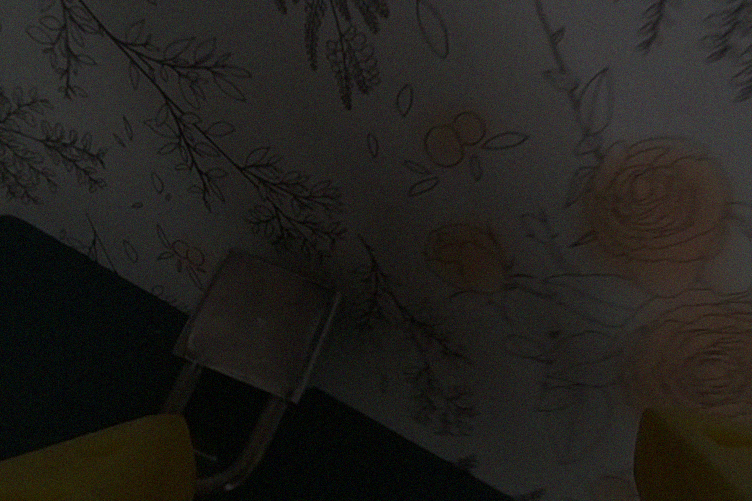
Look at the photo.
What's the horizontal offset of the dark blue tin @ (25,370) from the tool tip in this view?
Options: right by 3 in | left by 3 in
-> left by 3 in
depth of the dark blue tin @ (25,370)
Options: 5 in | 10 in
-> 5 in
